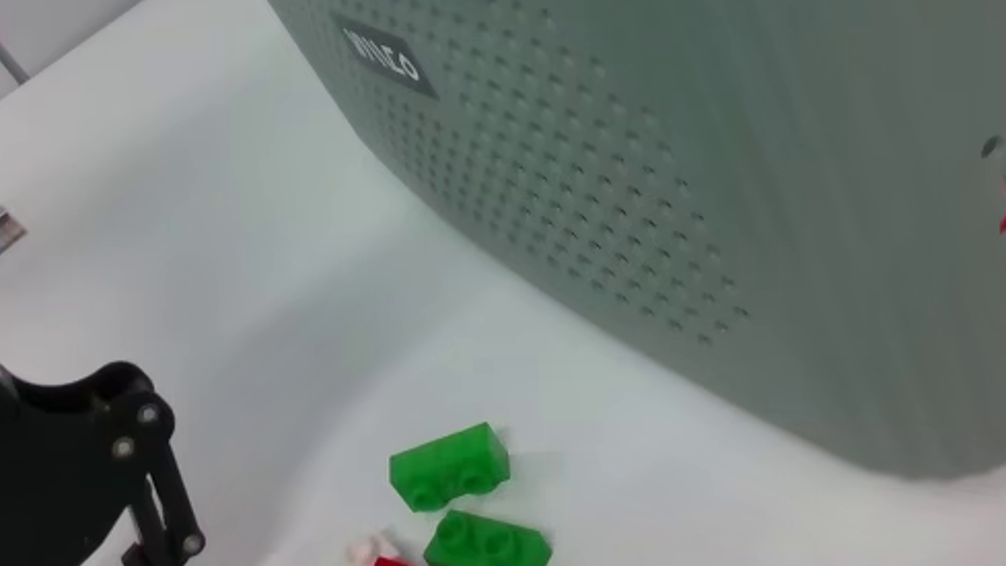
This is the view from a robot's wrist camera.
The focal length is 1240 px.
<question>Let me know the depth of the block @ [449, 466].
Options: 14 in | 10 in</question>
<answer>14 in</answer>
<question>Wider than 1.2 in? I mean the block @ [449, 466].
Options: Yes | No</question>
<answer>No</answer>
